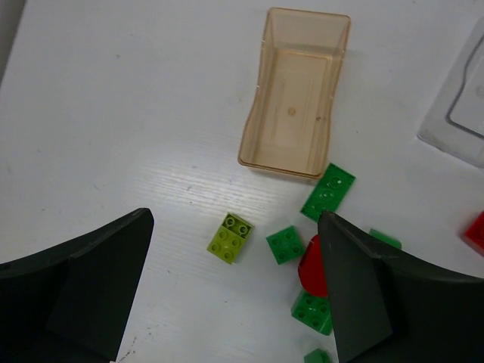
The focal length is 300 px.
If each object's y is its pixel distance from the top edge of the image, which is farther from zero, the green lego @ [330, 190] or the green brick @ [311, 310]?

the green brick

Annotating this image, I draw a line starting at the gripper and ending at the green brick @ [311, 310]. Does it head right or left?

right

